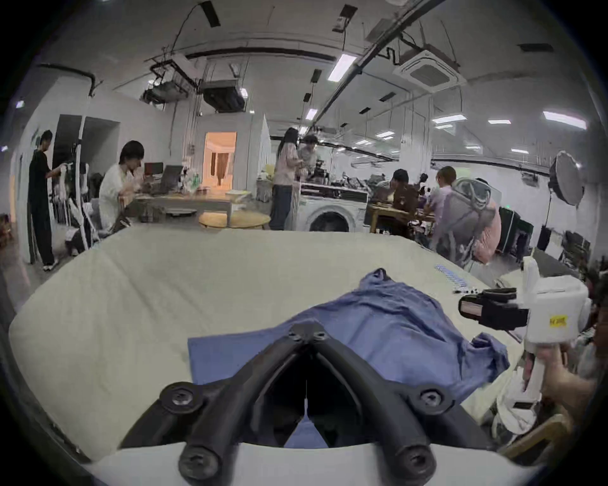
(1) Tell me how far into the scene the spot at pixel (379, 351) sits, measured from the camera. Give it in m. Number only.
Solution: 0.31
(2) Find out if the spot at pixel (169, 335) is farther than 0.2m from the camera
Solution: yes
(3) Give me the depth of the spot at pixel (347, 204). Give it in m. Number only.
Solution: 1.43
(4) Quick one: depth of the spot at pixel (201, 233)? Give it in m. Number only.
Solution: 0.85
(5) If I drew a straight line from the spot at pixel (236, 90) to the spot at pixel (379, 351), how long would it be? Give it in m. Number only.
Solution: 5.81
